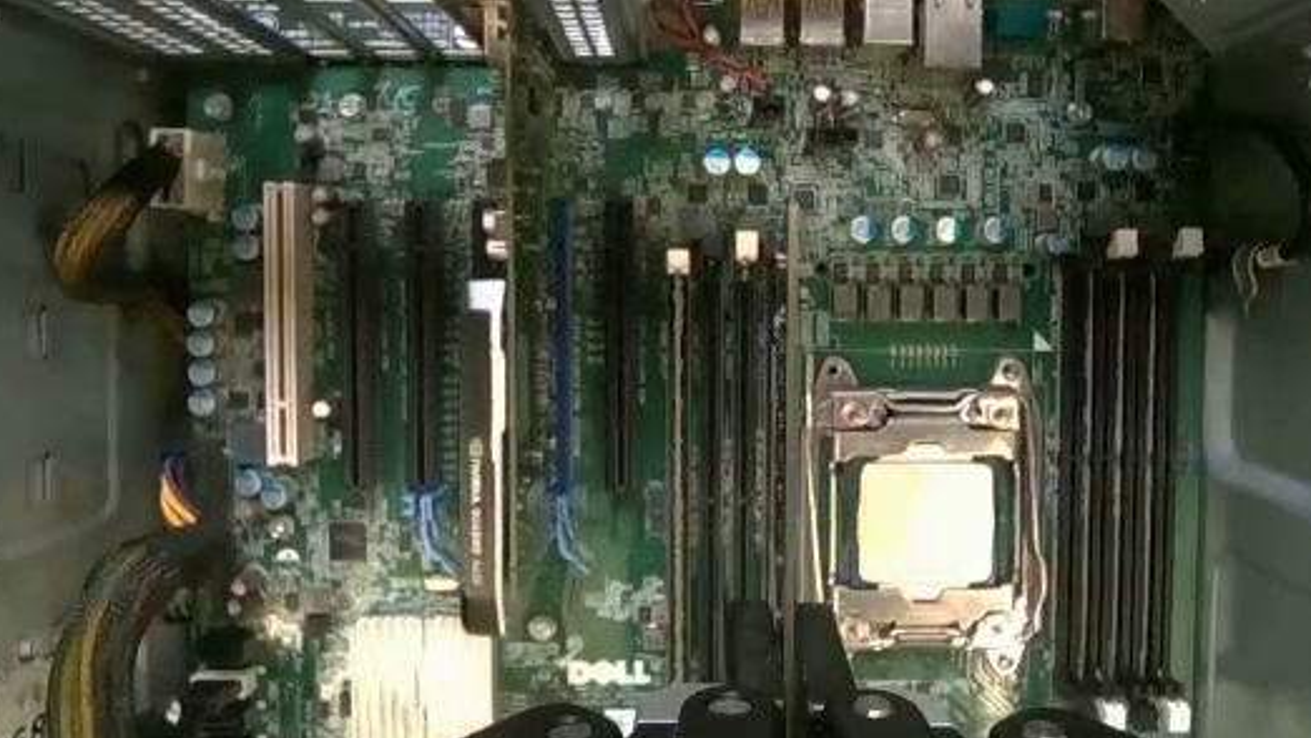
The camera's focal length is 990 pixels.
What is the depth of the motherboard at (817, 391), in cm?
31.5
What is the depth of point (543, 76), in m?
0.28
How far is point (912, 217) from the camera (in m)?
0.31
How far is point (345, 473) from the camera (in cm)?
30.6
